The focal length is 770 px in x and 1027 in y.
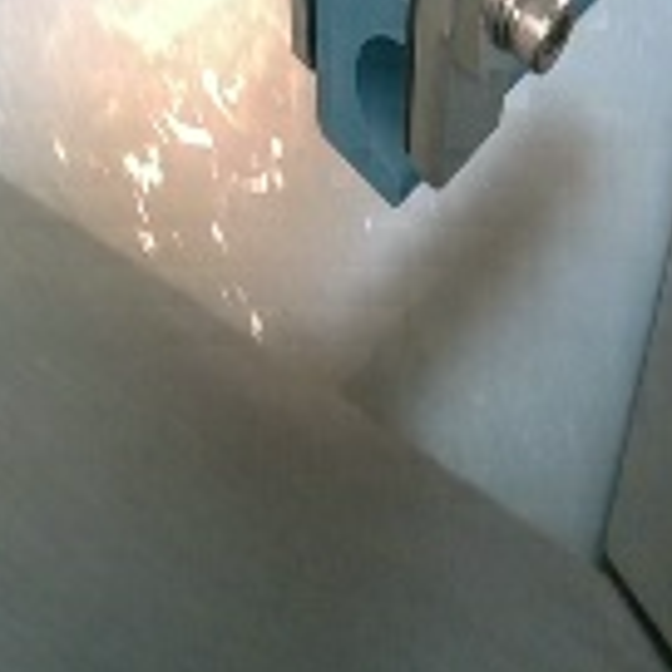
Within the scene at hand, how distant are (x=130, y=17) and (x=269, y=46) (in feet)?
0.142

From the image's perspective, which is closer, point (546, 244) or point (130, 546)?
point (130, 546)

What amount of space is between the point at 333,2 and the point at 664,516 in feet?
0.339

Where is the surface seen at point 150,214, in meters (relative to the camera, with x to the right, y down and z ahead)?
(-0.049, -0.024, 0.205)

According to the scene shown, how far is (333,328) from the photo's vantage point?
0.640 feet

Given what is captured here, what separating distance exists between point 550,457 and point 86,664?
0.122 m

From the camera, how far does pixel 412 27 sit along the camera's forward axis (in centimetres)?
12.5

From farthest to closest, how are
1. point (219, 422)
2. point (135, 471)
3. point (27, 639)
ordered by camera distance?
point (219, 422) > point (135, 471) > point (27, 639)

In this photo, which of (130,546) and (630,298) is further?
(630,298)

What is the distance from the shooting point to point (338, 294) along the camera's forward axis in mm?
199

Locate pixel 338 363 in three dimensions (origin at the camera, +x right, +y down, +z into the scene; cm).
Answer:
(0.1, 0.5, 19.2)

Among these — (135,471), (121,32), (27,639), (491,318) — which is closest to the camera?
(27,639)

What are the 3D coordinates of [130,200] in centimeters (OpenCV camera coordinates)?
(-5.5, -2.8, 20.7)

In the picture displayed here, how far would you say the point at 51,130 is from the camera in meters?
0.214

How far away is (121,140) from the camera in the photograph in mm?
214

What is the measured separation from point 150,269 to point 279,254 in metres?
0.033

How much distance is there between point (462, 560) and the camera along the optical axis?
145 mm

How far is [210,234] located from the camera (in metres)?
0.204

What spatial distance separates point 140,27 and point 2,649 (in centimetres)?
17.2

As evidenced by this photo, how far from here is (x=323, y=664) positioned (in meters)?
0.110

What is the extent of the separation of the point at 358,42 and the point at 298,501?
63mm

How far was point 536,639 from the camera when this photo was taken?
13.5cm

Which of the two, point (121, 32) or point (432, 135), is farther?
point (121, 32)
